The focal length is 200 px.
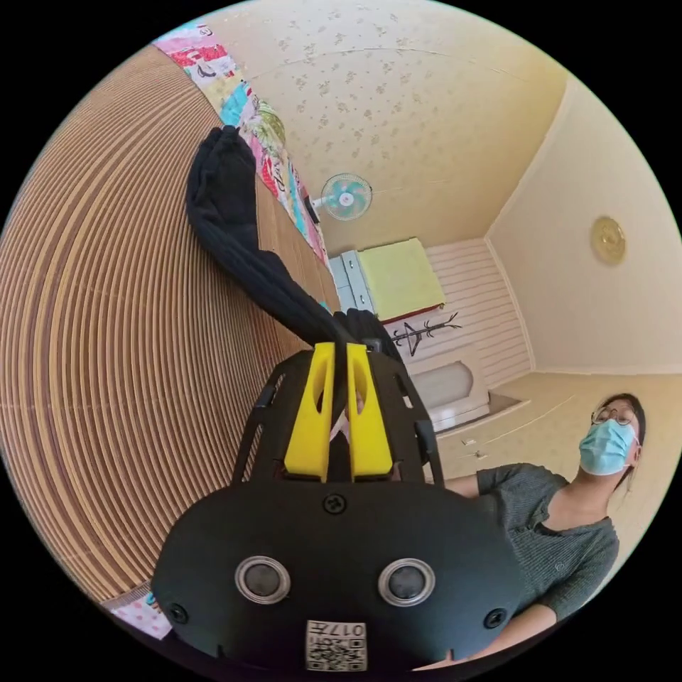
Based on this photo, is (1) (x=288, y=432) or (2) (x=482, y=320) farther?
(2) (x=482, y=320)

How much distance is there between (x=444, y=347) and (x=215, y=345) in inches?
98.41

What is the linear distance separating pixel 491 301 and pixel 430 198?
63.76 inches

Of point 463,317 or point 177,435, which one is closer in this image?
point 177,435

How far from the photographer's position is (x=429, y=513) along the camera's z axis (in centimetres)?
4.1

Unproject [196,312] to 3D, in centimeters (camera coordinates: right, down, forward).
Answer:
(-17.4, -4.1, 19.3)

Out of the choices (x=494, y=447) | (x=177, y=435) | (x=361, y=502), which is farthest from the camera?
(x=494, y=447)

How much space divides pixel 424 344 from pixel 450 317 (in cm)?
48.4

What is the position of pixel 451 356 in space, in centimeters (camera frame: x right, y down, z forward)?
(131.7, 10.1, 228.6)

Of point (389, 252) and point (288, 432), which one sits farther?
point (389, 252)

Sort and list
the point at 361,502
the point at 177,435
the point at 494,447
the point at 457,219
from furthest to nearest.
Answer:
the point at 457,219
the point at 494,447
the point at 177,435
the point at 361,502

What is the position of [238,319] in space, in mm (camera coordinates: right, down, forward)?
(-160, -43, 273)

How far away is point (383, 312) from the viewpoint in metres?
2.13

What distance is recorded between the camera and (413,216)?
1730mm

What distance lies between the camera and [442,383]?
7.506ft

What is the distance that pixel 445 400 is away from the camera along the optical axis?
89.41 inches

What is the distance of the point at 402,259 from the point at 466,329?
119.5 centimetres

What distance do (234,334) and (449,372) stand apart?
98.84 inches

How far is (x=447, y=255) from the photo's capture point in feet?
7.71

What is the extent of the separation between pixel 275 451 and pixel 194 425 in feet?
0.51

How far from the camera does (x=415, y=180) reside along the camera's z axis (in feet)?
4.12

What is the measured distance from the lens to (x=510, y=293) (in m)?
2.21

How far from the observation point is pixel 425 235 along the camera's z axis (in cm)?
210.2
